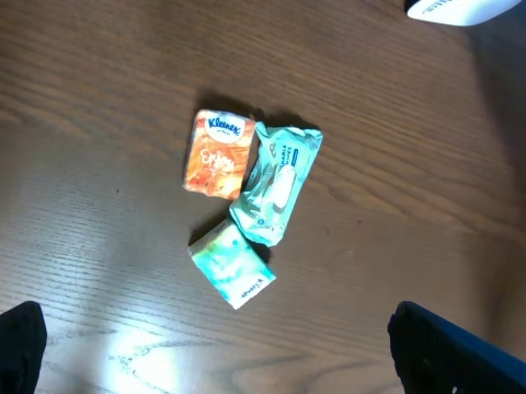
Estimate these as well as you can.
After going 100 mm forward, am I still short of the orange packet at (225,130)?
yes
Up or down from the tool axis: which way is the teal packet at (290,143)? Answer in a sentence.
It's down.
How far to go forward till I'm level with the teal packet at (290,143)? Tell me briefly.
Approximately 241 mm.
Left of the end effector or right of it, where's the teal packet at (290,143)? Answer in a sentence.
I'd say right.
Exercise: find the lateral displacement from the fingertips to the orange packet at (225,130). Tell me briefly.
Just about 9 mm right.
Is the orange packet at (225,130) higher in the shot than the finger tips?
Yes.
